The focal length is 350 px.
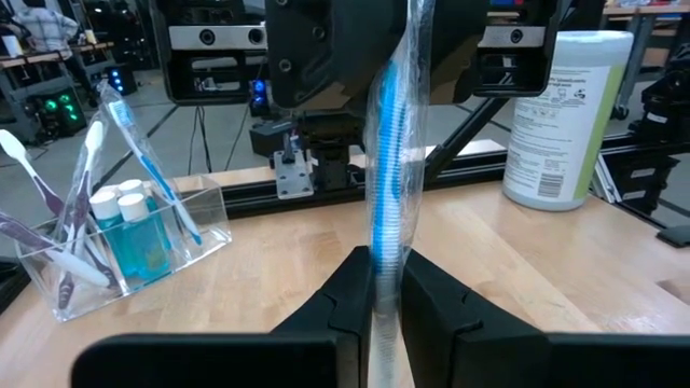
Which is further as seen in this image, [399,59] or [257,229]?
[257,229]

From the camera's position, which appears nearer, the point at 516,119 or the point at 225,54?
the point at 225,54

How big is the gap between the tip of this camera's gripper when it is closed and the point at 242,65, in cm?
11.2

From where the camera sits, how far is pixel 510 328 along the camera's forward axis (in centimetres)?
5.8

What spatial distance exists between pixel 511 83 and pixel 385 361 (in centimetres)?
15.3

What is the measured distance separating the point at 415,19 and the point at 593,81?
39.3 centimetres

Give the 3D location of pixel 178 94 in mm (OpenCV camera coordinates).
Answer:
(-77, -47, 159)

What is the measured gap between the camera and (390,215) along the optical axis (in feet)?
0.304

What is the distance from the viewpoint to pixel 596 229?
1.371ft

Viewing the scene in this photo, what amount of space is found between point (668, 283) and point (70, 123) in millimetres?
4872

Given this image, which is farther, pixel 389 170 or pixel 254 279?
pixel 254 279

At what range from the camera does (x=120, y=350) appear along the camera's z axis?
3.6 cm

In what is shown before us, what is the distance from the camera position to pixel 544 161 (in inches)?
17.01

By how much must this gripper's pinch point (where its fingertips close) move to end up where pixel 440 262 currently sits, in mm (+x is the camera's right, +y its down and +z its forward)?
(90, 51, 269)

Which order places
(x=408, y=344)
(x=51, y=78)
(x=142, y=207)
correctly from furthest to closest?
1. (x=51, y=78)
2. (x=142, y=207)
3. (x=408, y=344)

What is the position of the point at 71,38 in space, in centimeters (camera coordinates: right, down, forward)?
(-329.0, -189.8, 411.3)

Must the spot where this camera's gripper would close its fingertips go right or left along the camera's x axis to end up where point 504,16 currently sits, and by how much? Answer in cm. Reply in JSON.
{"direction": "right", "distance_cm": 6.6}

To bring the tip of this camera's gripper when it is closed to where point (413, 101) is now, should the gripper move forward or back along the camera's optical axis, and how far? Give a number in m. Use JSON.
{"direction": "back", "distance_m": 0.019}

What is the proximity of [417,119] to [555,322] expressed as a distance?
0.293m

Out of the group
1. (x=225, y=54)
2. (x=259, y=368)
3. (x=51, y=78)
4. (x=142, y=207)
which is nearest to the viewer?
(x=259, y=368)

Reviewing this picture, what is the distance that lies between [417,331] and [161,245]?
1.163ft

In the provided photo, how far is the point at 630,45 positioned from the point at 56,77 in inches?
209.08

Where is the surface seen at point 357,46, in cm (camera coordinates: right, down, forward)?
(0.3, -4.2, 9.7)

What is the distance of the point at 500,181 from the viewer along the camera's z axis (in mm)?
540

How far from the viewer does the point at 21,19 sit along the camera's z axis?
12.036ft

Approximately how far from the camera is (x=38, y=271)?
1.008 ft

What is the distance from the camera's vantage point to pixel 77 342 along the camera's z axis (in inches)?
11.95
